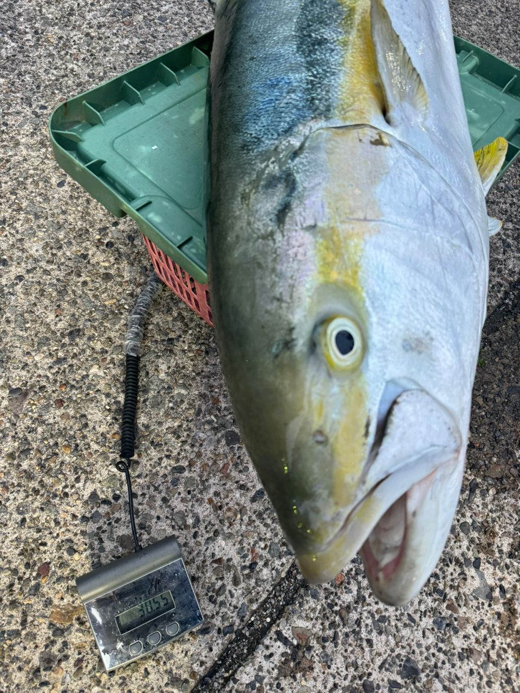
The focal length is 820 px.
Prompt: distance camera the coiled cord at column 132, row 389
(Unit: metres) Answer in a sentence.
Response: The camera is separated from the coiled cord at column 132, row 389 by 0.705 metres.

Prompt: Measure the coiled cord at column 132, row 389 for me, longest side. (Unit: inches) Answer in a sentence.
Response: The longest side of the coiled cord at column 132, row 389 is approximately 9.5 inches.

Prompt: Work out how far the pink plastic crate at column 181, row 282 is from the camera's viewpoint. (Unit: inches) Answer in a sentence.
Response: The range from the camera to the pink plastic crate at column 181, row 282 is 27.0 inches.

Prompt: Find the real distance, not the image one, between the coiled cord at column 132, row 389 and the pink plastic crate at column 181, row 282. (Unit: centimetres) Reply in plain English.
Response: Straight-line distance, the coiled cord at column 132, row 389 to the pink plastic crate at column 181, row 282: 10.2 centimetres.

